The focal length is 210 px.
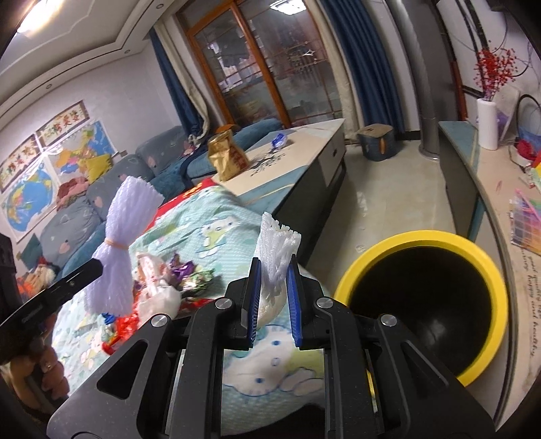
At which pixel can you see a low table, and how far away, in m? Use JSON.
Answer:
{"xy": [304, 149], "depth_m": 1.082}

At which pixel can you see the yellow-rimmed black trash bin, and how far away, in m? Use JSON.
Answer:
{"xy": [426, 297], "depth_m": 0.306}

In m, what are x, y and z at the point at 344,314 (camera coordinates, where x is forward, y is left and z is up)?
(0.069, -0.028, -0.038)

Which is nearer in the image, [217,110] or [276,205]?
[276,205]

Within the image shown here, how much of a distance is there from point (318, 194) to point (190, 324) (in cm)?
102.4

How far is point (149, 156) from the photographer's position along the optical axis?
247.4 centimetres

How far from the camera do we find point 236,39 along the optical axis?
1.850 meters

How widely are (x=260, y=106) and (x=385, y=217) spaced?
2.137 m

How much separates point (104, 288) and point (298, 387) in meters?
0.210

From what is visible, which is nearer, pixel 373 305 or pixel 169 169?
pixel 373 305

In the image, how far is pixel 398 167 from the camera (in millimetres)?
1335

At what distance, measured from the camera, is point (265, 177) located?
0.956 meters

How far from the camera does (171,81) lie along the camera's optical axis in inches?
86.59

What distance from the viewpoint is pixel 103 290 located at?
0.142m

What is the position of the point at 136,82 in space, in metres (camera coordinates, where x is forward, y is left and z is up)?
(2.386, 2.207, 2.199)

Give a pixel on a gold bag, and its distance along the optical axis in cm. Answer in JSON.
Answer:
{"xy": [227, 155], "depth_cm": 106.4}

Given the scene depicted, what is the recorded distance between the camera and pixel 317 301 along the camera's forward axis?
0.258ft

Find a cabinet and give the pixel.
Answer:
(473, 176)

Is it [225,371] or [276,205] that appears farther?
[276,205]

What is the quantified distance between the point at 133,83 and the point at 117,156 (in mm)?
1318

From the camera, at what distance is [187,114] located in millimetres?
2417
